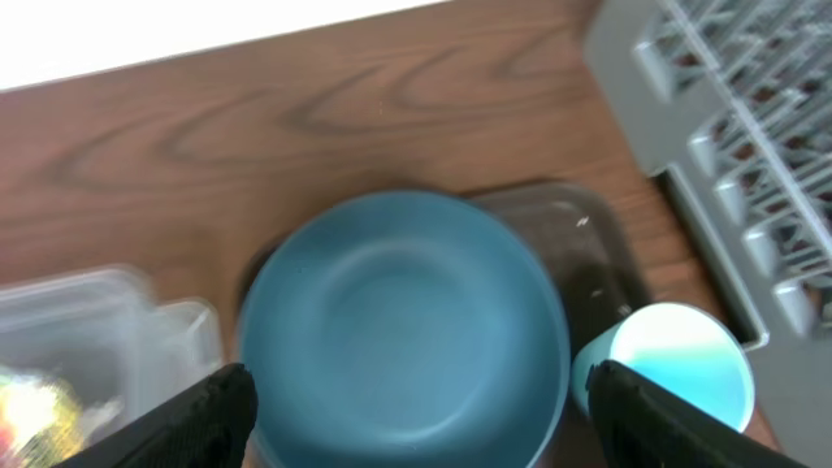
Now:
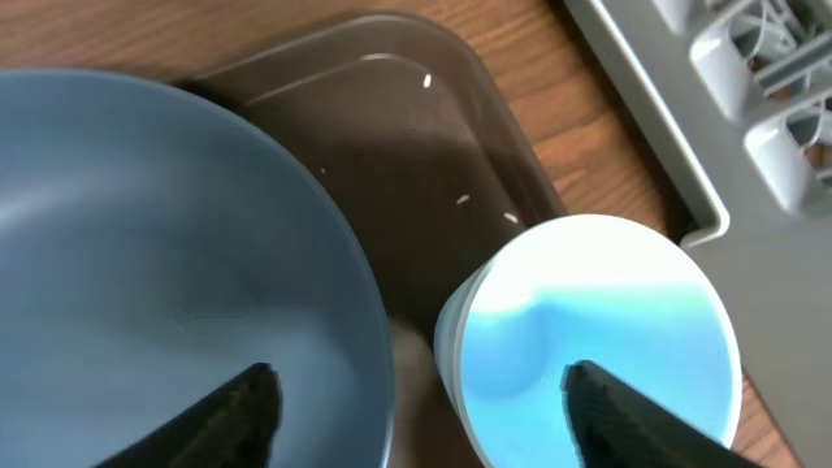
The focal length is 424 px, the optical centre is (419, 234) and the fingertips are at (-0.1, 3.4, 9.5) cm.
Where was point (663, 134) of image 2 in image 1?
[728, 278]
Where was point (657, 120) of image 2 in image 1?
[724, 269]
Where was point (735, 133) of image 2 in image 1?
[768, 284]
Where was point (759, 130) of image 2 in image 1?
[783, 285]
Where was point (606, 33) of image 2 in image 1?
[696, 213]
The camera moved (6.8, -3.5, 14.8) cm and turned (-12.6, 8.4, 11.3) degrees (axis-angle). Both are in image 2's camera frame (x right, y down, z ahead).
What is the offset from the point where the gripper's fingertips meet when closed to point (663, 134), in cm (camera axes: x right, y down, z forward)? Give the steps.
Same point in image 1: (728, 278)
Lens distortion: small, but the point shifts too little to triangulate reliably
Depth by eye ≈ 18.9 cm
Right of the camera = (x - centre x) * depth / focal length = (663 - 419) * 18.9 / 424 = 10.9 cm
Down from the camera = (y - centre y) * depth / focal length = (134 - 234) * 18.9 / 424 = -4.5 cm
From the fingertips = (right, down, depth) - fingertips = (10.9, -4.5, 18.9) - (-0.1, 3.4, 9.5) = (11.0, -7.9, 9.4) cm
Is that point where the fingertips would close? no
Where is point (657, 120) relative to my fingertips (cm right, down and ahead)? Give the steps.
Same point in image 1: (724, 269)
Lens distortion: small, but the point shifts too little to triangulate reliably
Depth by eye ≈ 19.0 cm
Right of the camera ≈ 10.8 cm
Down from the camera ≈ -5.2 cm
From the fingertips = (right, down, depth) - fingertips = (10.8, -5.2, 19.0) - (-0.1, 3.4, 9.5) = (10.9, -8.6, 9.5) cm
Is that point where the fingertips would close? no
